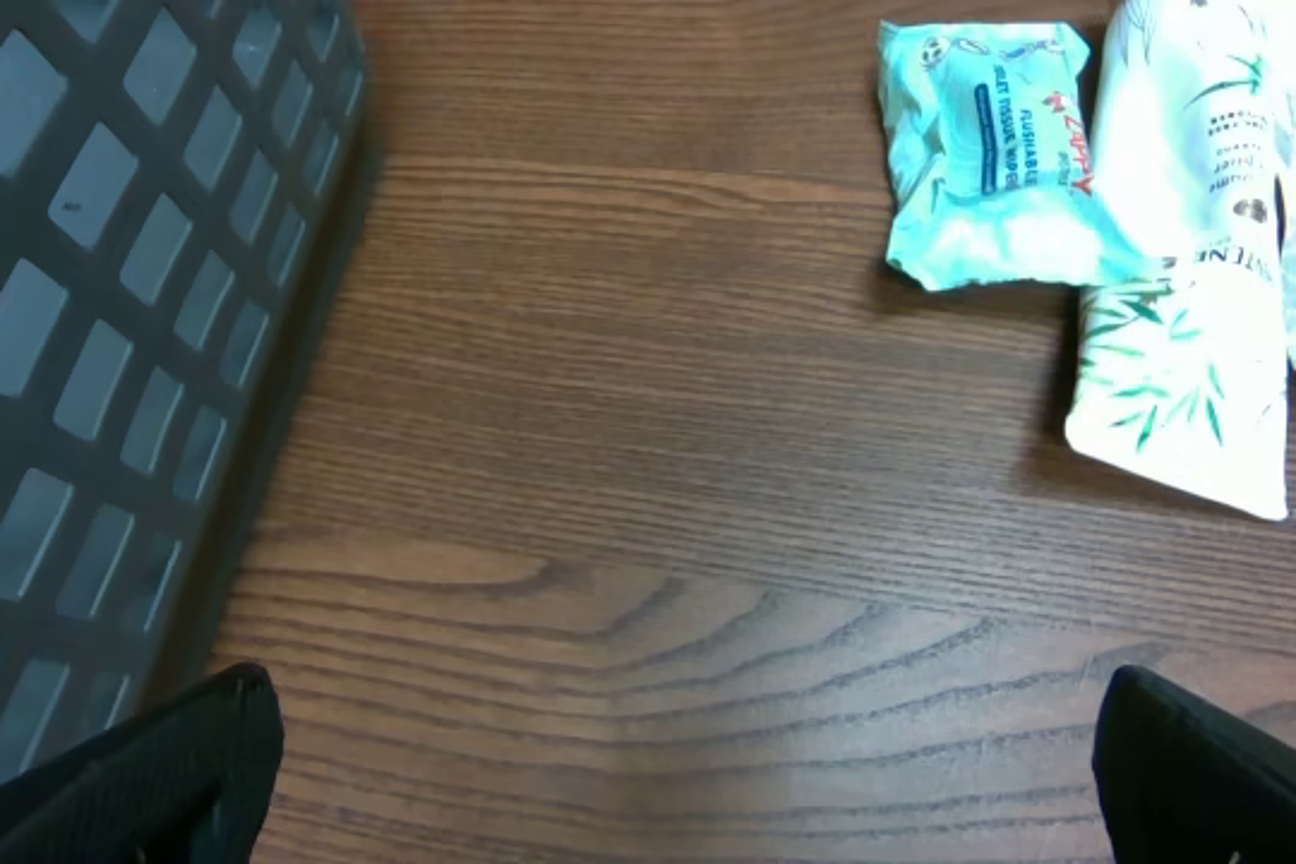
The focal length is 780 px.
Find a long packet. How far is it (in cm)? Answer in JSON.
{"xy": [1177, 416], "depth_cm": 22.5}
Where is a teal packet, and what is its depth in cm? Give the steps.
Pixel: (999, 217)
Edge pixels: (888, 159), (1086, 147)
Size in pixels = sqrt((1086 - 888)^2 + (159 - 147)^2) = 198 px
Actual size ≈ 6.8 cm
Depth = focal length * actual size / size in pixels = 780 * 6.8 / 198 = 26.8 cm
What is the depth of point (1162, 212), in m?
0.246
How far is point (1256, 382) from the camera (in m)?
0.228
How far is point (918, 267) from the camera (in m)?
0.256
